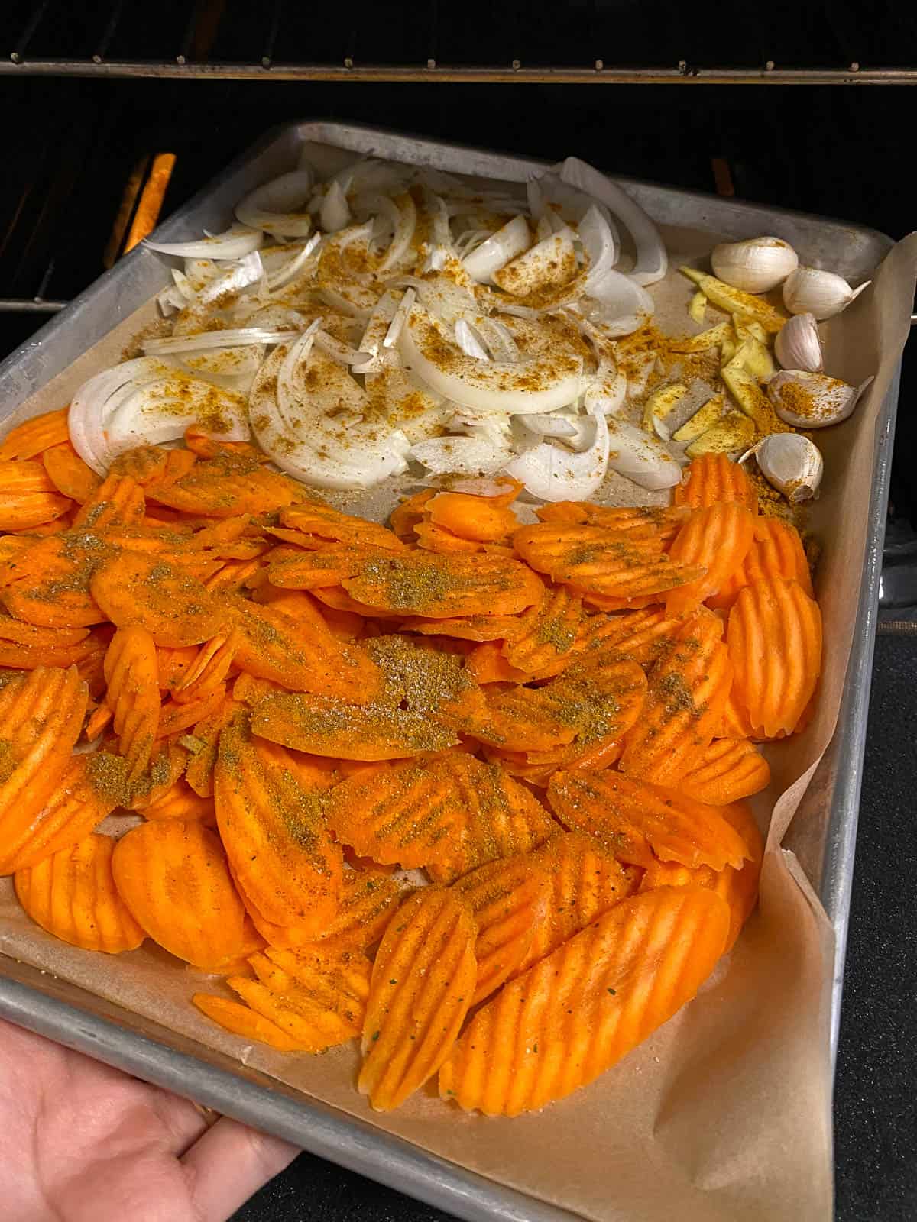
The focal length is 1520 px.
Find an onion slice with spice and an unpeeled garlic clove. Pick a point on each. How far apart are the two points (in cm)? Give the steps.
Onion slice with spice: at (487, 374), depth ≈ 57.4 cm
Unpeeled garlic clove: at (812, 399), depth ≈ 57.3 cm
Difference across the image ≈ 12.3 cm
Depth difference = 57.4 - 57.3 = 0.1 cm
Straight-line distance = √(difference across the image² + depth difference²) = √(12.3² + 0.1²) = 12.3 cm
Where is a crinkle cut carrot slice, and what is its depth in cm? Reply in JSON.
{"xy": [586, 1002], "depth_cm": 42.4}
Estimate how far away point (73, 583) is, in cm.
49.1
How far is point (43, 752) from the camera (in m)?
0.460
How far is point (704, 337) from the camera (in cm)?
61.2
